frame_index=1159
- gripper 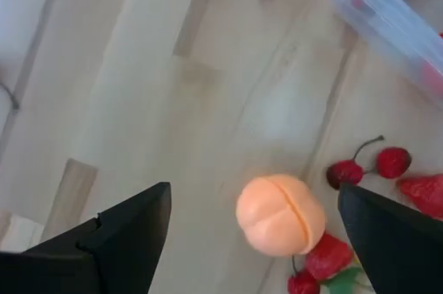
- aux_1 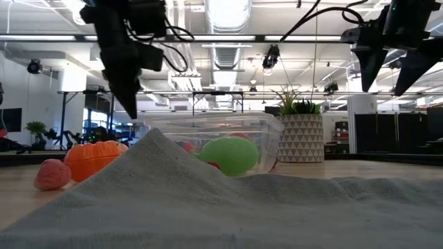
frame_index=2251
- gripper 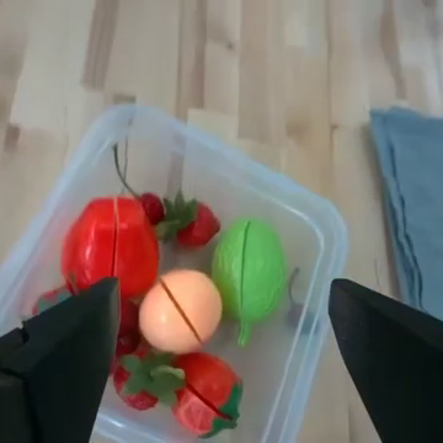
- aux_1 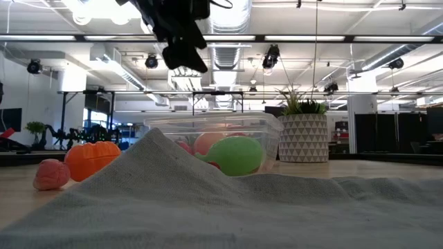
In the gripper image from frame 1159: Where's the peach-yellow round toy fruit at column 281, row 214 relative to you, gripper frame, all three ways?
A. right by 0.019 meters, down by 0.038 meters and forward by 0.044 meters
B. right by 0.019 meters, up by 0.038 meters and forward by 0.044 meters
A
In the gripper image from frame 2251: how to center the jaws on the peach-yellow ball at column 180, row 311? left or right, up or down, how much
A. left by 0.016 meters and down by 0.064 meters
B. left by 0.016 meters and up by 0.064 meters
A
